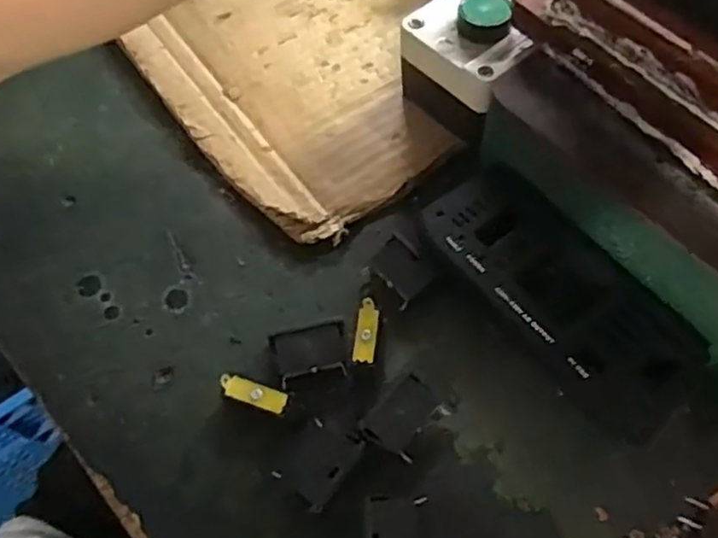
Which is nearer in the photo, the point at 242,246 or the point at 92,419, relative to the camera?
the point at 92,419

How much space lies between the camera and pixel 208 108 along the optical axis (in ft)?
1.306

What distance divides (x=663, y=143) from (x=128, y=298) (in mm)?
267

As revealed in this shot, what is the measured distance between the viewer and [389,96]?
40.1 centimetres

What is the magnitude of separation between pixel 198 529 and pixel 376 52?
0.285 meters

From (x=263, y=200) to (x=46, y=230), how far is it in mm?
110

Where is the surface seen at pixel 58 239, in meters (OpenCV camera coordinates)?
(-0.151, -0.015, 0.362)

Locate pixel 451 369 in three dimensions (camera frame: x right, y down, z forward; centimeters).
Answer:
(4.5, 4.9, 32.0)

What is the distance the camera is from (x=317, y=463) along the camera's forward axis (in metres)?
0.293

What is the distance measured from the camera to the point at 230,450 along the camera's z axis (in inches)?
12.07

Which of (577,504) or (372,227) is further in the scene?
(372,227)

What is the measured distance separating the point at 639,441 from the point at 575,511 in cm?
4.4

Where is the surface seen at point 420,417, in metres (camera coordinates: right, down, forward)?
(0.028, 0.067, 0.302)

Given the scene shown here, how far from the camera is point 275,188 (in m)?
0.370

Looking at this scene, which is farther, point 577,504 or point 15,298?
point 15,298

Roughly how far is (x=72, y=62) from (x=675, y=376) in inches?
14.68

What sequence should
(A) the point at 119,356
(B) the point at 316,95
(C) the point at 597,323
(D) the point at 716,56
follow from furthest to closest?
(B) the point at 316,95 > (A) the point at 119,356 > (C) the point at 597,323 > (D) the point at 716,56

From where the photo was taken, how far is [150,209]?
0.369m

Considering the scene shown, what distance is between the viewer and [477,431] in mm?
307

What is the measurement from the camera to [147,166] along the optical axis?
1.257 feet

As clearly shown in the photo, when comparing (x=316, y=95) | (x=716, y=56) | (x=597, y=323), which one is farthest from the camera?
(x=316, y=95)

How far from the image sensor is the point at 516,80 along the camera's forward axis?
32.6 centimetres

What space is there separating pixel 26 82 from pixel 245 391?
238mm
